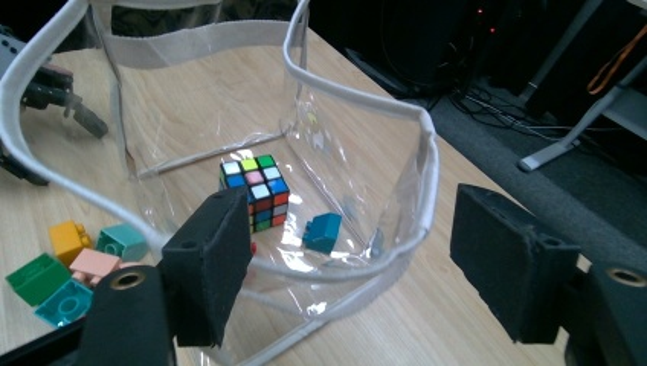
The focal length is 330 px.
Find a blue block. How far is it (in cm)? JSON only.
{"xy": [322, 227], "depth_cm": 34.0}
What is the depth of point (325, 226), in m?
0.34
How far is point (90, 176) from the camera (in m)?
0.36
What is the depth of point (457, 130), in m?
1.67
